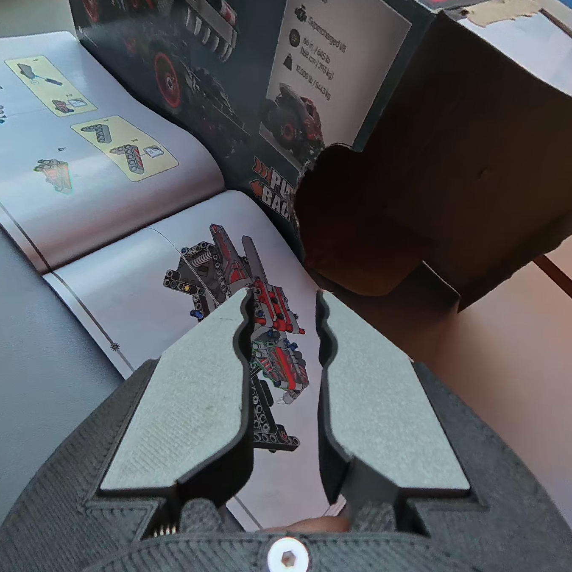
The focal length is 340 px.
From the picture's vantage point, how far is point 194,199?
233 millimetres

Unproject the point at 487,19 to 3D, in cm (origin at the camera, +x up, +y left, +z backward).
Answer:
(9.1, -7.0, -13.2)

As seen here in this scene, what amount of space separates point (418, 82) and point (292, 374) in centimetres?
17.6

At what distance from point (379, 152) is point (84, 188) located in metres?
0.186

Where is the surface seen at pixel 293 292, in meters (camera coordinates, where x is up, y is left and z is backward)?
(-0.006, -0.004, -0.218)

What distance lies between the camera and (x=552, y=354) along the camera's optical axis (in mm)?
254

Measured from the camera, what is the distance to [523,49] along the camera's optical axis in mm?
126

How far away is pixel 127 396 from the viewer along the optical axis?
0.080 meters

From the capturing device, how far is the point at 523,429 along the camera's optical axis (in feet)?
0.693

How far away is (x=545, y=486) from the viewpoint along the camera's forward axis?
0.635 feet

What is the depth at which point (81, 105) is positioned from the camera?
0.254 metres

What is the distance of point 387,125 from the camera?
0.231 m

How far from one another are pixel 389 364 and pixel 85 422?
0.076 meters

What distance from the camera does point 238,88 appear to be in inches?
7.73

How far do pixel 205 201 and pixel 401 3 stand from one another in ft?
0.481

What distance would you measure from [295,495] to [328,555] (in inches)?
5.00

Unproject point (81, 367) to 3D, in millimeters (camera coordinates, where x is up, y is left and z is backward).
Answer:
(-41, 101, -164)
